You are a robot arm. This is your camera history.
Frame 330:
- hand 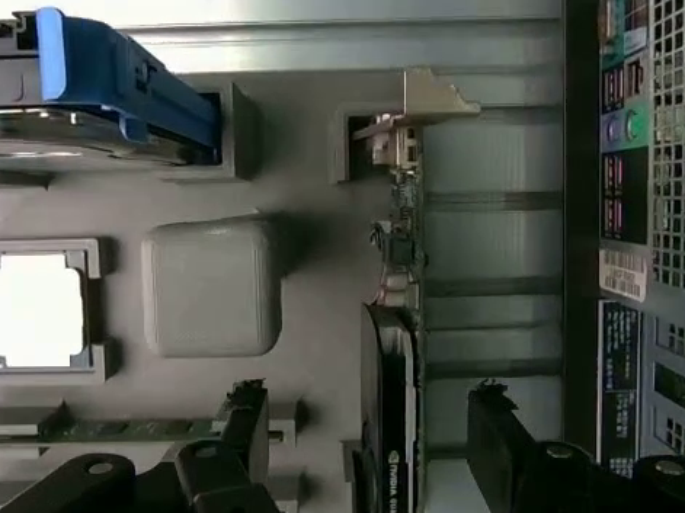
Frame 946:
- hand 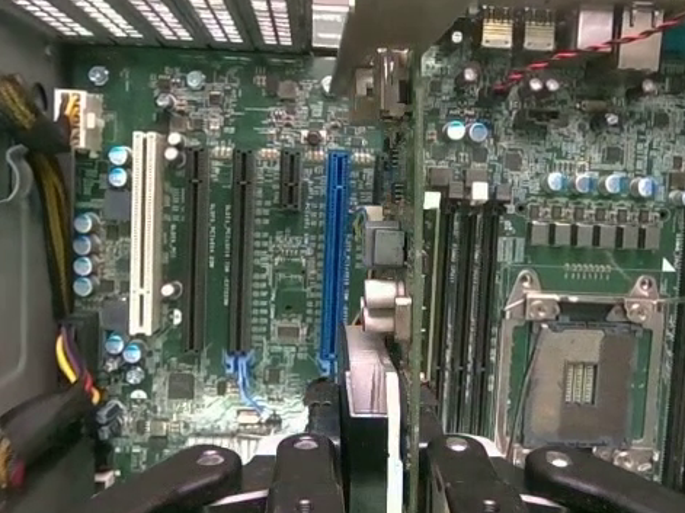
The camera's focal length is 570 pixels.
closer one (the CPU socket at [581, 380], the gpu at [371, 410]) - the gpu
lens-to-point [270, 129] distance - 249 mm
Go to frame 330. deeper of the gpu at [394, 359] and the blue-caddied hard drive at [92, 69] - the gpu
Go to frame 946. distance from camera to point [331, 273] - 253 mm
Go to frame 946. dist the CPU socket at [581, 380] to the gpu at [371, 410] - 183 mm
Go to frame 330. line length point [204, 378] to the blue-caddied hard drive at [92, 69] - 188 mm
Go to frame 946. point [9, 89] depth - 178 mm
